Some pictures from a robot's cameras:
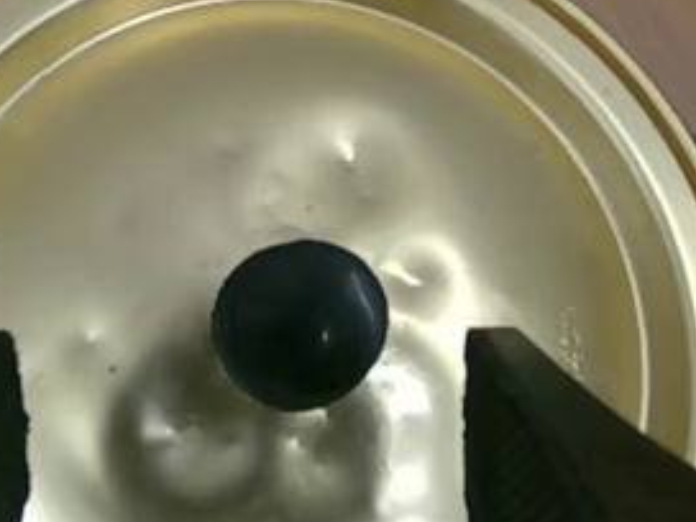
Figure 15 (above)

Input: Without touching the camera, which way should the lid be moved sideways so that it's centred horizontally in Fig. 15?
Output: Right
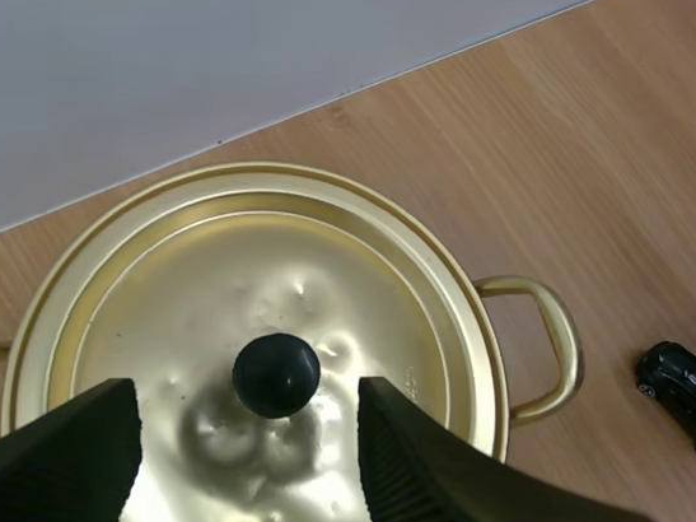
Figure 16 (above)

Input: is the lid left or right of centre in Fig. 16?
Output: Left
